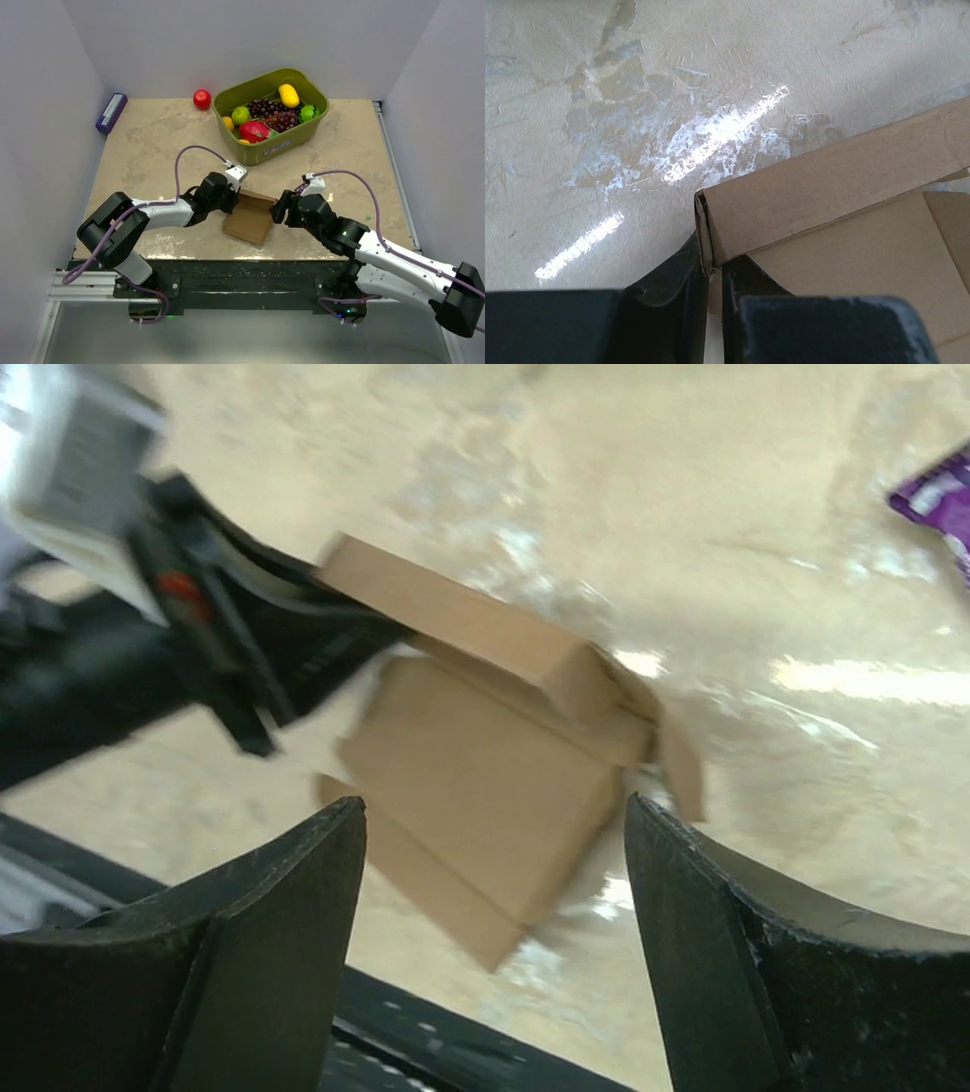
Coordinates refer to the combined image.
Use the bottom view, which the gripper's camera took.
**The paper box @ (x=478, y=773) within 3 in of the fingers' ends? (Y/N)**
N.

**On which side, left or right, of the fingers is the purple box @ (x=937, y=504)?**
right

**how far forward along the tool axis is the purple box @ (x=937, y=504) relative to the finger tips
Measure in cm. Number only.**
10

